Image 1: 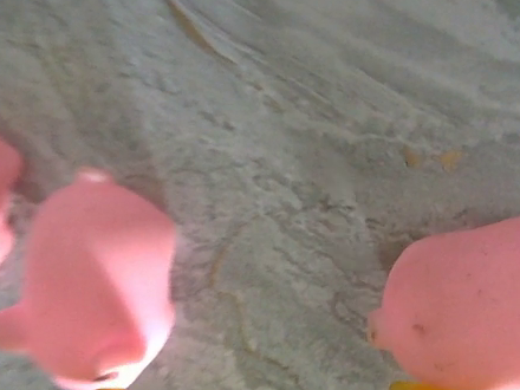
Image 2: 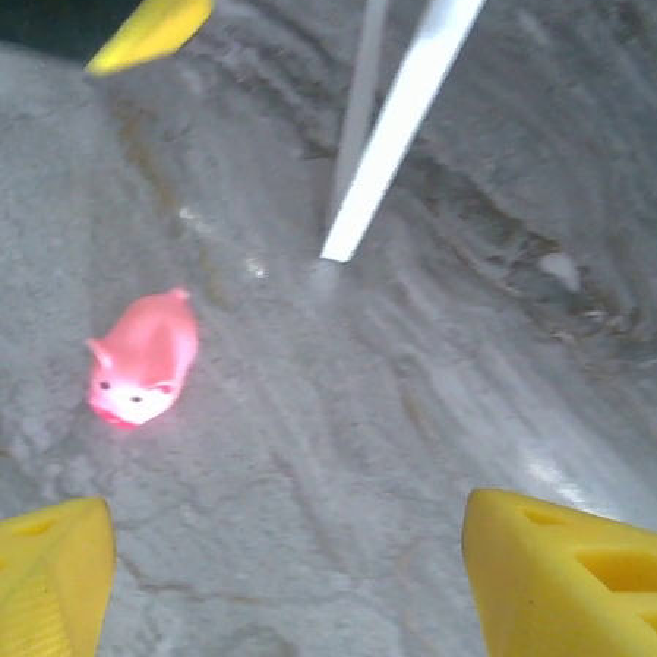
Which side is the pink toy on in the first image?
right
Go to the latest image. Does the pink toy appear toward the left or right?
left
